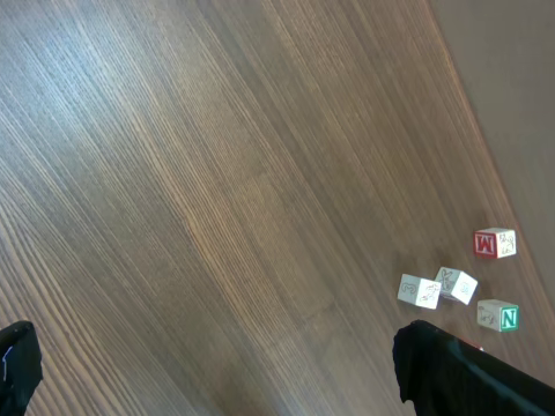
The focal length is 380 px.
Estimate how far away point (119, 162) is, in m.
0.342
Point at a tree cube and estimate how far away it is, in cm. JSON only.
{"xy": [496, 311], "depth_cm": 45.0}
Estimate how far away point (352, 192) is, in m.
0.416
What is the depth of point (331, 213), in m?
0.408
